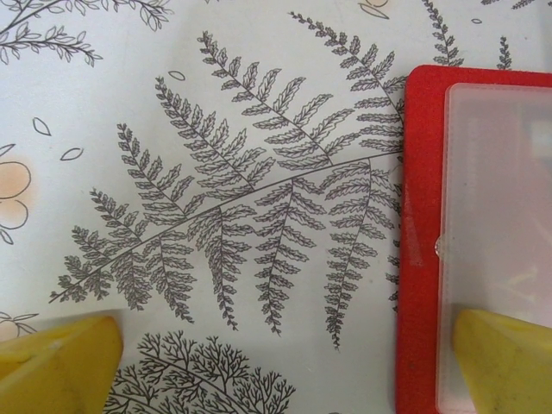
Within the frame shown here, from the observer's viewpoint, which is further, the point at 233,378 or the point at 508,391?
the point at 233,378

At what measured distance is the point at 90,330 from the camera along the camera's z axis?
8.2 cm

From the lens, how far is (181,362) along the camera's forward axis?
0.10m

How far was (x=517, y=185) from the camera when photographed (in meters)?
0.10

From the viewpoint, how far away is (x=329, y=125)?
103mm

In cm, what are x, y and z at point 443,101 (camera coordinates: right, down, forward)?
(4.9, -3.2, 10.0)

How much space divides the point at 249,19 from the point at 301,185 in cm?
5.4

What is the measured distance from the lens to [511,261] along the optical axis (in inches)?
3.86

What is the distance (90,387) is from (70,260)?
36mm

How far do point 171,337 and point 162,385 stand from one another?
14 mm

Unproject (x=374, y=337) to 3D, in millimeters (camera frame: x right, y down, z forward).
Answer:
(28, 39, 99)

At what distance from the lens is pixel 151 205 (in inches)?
3.89

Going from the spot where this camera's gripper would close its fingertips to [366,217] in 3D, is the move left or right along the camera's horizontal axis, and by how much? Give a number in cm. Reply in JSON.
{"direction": "right", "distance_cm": 2.5}

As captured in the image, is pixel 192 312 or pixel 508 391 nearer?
pixel 508 391

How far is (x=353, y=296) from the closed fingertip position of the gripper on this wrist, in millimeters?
23

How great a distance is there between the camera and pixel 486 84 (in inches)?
3.93

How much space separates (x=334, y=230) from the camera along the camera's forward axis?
101 millimetres

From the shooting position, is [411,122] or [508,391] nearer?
[508,391]

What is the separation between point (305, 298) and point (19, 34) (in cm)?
11.7

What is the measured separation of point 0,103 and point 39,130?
14mm

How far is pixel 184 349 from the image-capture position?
97 millimetres

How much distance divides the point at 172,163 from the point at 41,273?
49mm

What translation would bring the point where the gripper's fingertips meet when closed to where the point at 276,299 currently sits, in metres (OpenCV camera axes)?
(-0.003, -0.007, 0.005)

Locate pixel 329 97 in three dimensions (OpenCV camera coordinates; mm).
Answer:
(16, -34, 104)

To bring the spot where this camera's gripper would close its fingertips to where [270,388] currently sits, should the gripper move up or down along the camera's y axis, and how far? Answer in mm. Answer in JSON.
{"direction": "down", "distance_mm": 18}
